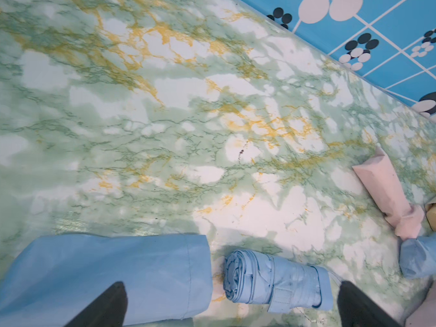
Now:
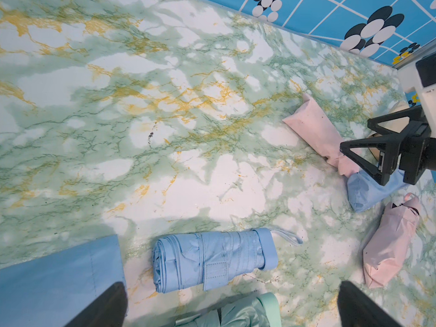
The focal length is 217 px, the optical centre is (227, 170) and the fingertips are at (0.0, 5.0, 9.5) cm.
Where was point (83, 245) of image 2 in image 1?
[177, 236]
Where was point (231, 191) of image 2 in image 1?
[296, 222]
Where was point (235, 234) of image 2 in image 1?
[299, 266]
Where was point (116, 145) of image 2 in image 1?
[214, 153]
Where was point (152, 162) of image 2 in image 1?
[238, 177]
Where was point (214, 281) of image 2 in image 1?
[279, 306]
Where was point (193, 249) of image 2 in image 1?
[267, 270]
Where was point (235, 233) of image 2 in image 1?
[299, 265]
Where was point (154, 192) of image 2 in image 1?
[235, 204]
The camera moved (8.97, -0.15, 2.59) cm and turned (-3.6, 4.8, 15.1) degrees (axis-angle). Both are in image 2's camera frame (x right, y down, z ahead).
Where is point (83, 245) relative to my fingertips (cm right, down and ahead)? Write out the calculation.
In image 1: (177, 236)
Lens distortion: small
Without the rotation = (177, 236) rotated by (3.6, -4.8, -15.1) degrees = (176, 236)
Parallax in x = 176 - 83 = 93 px
Pixels from centre = 176 - 227 = -51 px
Depth = (focal length · move right - pixels from centre · move ahead) / parallax = (217 · 8.97 - (-51) · 2.59) / 93 = (1946.49 - (-132.09)) / 93 = 2078.58 / 93 = 22.4 cm
Right of the camera ≈ -15.0 cm
Down from the camera ≈ 7.3 cm
Offset = (right, down, depth) - fingertips = (-15.0, 7.3, 22.4) - (0.0, 5.0, 9.5) = (-15.0, 2.3, 12.9) cm
Between the fingers? no
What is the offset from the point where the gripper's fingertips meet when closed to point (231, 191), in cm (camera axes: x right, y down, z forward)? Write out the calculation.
In image 1: (296, 222)
Lens distortion: small
Without the rotation = (296, 222) rotated by (3.6, -4.8, -15.1) degrees = (285, 190)
Parallax in x = 285 - 231 = 54 px
Pixels from centre = 285 - 227 = 58 px
Depth = (focal length · move right - pixels from centre · move ahead) / parallax = (217 · 8.97 - 58 · 2.59) / 54 = (1946.49 - 150.22) / 54 = 1796.27 / 54 = 33.3 cm
Right of the camera ≈ 0.5 cm
Down from the camera ≈ 2.9 cm
Offset = (right, down, depth) - fingertips = (0.5, 2.9, 33.3) - (0.0, 5.0, 9.5) = (0.5, -2.1, 23.8) cm
Between the fingers? no
